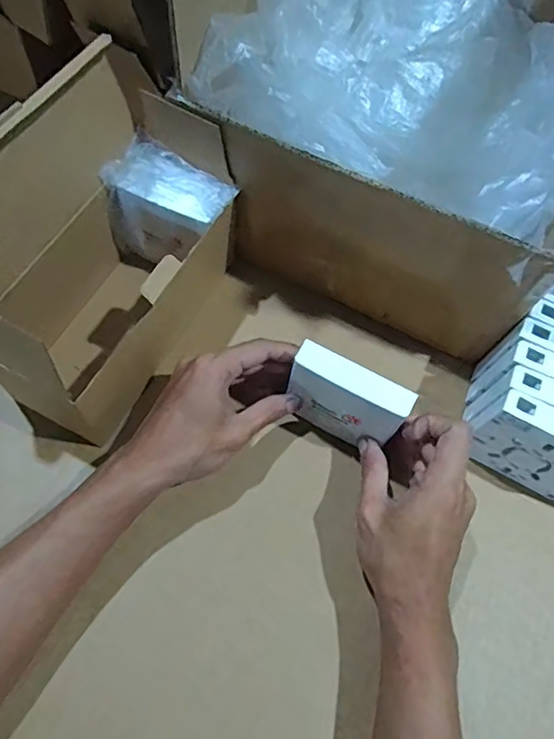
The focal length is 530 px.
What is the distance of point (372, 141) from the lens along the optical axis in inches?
15.08

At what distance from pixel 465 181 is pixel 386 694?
0.35 metres

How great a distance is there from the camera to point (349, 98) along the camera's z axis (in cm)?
38.3

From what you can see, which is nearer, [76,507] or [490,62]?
[76,507]

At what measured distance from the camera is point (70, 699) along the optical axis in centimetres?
35.3

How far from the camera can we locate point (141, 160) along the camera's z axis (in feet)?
1.37

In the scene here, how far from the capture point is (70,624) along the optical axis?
0.36 meters

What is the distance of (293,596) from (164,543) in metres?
0.10

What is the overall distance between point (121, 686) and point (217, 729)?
0.07 m

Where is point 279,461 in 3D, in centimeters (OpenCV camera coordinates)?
(0.1, 7.2, 43.1)

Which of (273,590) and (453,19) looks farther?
(453,19)

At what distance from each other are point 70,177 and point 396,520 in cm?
32.8

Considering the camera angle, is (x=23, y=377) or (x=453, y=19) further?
(x=453, y=19)

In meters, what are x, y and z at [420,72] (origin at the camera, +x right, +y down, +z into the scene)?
(0.107, -0.223, 0.395)

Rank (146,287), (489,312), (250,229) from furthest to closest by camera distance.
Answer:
(250,229) > (489,312) > (146,287)

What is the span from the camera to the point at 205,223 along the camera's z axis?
0.41 meters

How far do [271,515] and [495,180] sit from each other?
0.31m

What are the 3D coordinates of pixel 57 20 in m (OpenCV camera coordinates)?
(-0.197, -0.313, 0.458)

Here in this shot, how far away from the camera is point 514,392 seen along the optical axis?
0.38 m

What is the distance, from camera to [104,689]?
0.36 meters

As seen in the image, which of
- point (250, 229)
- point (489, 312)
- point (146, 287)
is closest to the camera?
point (146, 287)

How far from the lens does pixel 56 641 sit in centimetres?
36.0

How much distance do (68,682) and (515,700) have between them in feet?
0.99
